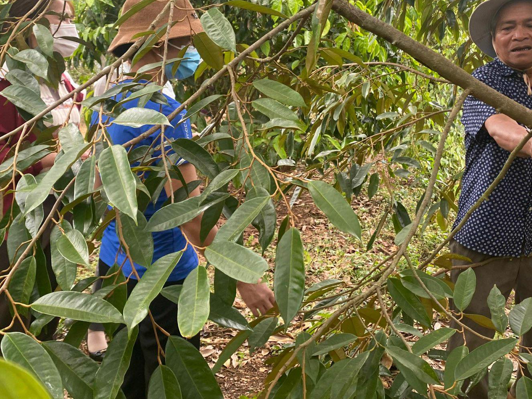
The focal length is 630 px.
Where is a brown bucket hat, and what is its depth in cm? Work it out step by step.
Pixel: (151, 11)
Edge pixels: (120, 25), (195, 11)
Apparent span = √((195 − 120)² + (25 − 11)²) = 76 px
Physical span ≈ 24.1 cm
Distance = focal length × physical span / apparent span = 630 × 24.1 / 76 = 199.8 cm
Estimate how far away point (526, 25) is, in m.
2.291
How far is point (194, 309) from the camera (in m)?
0.978
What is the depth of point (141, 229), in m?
1.154
